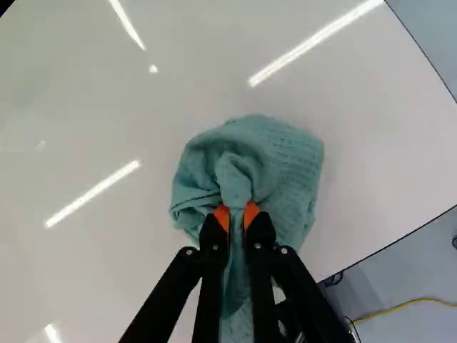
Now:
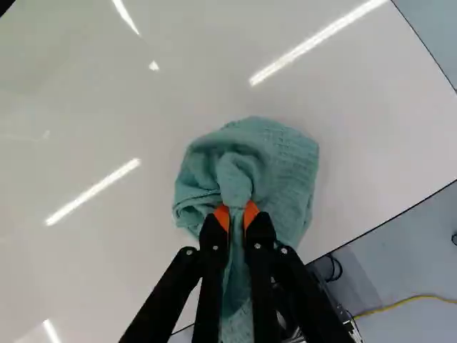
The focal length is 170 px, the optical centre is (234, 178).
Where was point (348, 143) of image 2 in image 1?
[350, 165]
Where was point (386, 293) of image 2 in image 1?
[387, 297]
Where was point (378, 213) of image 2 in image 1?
[381, 236]
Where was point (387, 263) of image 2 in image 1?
[388, 267]
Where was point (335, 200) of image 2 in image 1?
[336, 223]
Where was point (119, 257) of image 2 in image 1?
[115, 279]
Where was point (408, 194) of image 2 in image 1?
[412, 217]
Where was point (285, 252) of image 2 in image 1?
on the gripper
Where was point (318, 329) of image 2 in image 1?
on the gripper
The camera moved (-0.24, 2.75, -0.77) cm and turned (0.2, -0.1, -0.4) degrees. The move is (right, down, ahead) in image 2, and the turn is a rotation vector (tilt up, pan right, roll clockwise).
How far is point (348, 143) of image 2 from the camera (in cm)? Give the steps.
In image 1: (350, 165)
Lens distortion: small
Without the rotation = (350, 165) rotated by (-0.2, 0.1, 0.4) degrees = (350, 166)
Parallax in y = 166 - 143 = 23 px
Pixels from centre = 166 - 178 = -12 px
Depth = (focal length · move down - pixels from centre · move ahead) / parallax = (170 · 2.75 - (-12) · (-0.77)) / 23 = (467.5 - 9.24) / 23 = 458.26 / 23 = 19.9 cm
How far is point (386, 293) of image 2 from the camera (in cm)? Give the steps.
In image 1: (387, 297)
Lens distortion: too large to triangulate
Depth by eye ≈ 90.9 cm
